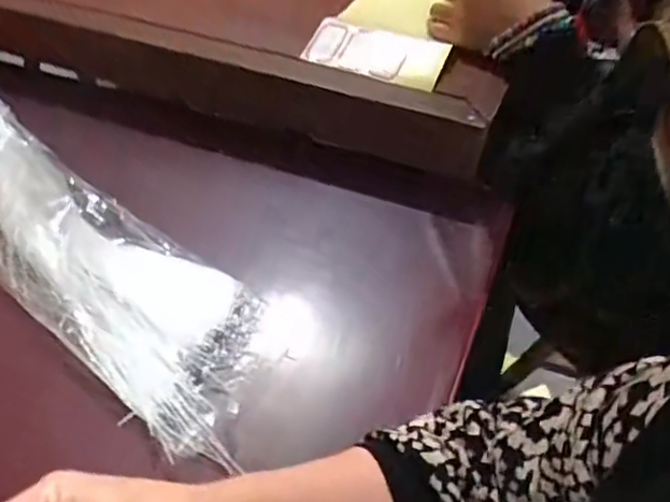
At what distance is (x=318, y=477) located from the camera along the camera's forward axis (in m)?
0.35

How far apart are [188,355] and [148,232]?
134 millimetres

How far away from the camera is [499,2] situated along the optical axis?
0.66m

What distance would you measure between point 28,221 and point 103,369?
0.17 m

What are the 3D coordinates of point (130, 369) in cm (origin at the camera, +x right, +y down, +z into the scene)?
(-15.3, 8.8, 47.6)

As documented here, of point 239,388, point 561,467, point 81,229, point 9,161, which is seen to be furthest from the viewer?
point 9,161

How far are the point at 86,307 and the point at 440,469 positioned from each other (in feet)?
1.00

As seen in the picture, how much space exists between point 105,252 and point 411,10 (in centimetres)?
41.9

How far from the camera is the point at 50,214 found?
22.01 inches

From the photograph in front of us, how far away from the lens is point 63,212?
21.88 inches

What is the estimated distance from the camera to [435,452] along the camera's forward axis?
1.222 ft

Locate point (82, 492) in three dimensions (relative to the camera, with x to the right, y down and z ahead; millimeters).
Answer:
(-127, 121, 315)

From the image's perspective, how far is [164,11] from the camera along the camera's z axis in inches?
42.14

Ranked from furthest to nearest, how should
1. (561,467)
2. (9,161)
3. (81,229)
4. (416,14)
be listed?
(416,14), (9,161), (81,229), (561,467)

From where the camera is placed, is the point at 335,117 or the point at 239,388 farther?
the point at 335,117

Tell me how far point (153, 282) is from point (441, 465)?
0.913 feet

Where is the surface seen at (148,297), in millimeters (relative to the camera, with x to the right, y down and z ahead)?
(-149, 37, 513)

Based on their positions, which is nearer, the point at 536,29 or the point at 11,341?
the point at 11,341

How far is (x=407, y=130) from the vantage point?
0.63m

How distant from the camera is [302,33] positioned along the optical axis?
1006 mm

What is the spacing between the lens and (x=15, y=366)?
50.5 centimetres

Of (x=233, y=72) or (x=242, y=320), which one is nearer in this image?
(x=242, y=320)
